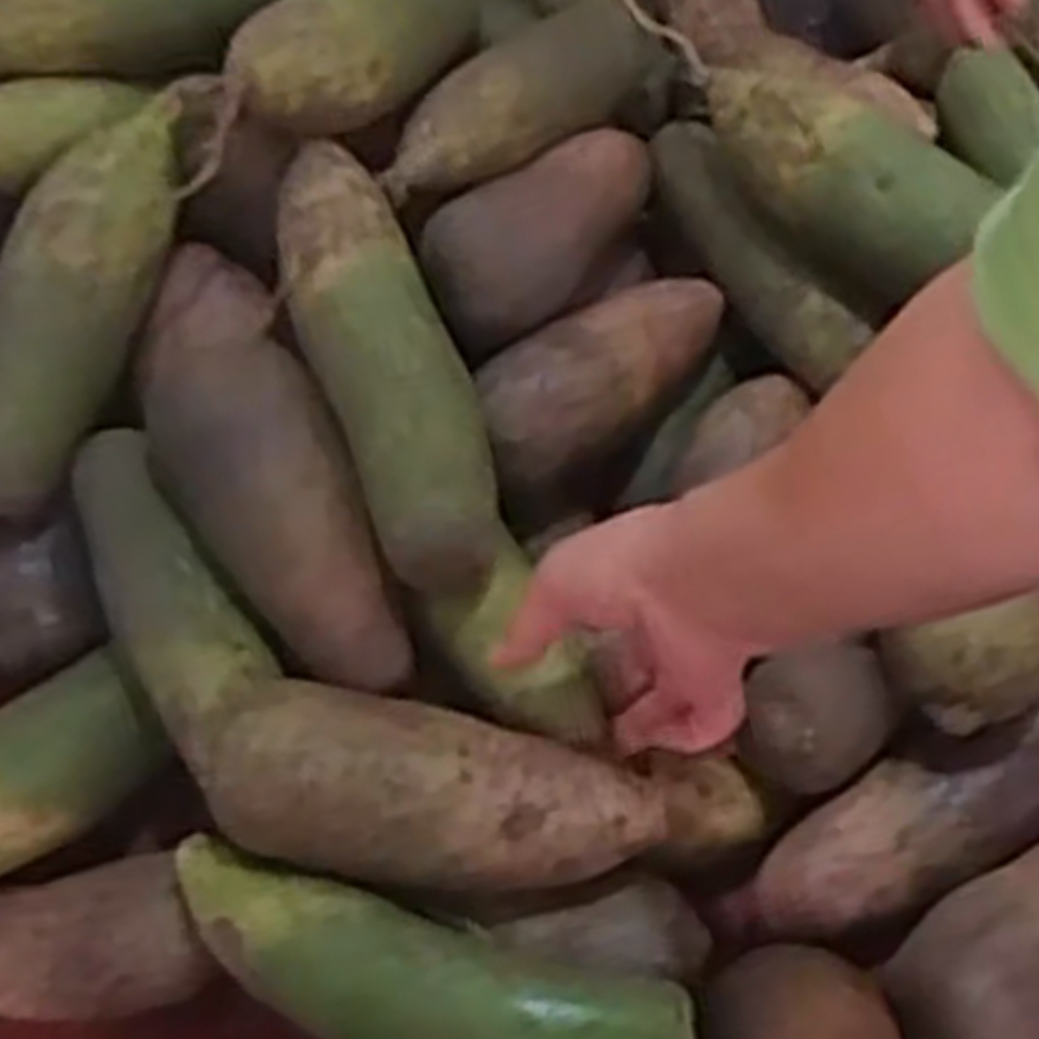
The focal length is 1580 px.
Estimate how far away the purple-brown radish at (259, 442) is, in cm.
66.4
